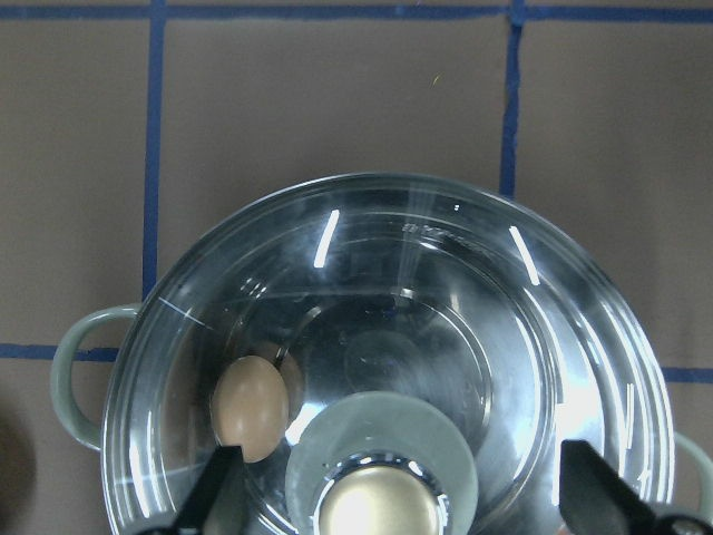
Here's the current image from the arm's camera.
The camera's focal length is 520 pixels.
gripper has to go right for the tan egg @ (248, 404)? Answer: no
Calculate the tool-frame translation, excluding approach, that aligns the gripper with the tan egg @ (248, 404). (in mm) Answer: left by 71 mm and down by 28 mm
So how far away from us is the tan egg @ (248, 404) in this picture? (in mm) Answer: 278 mm
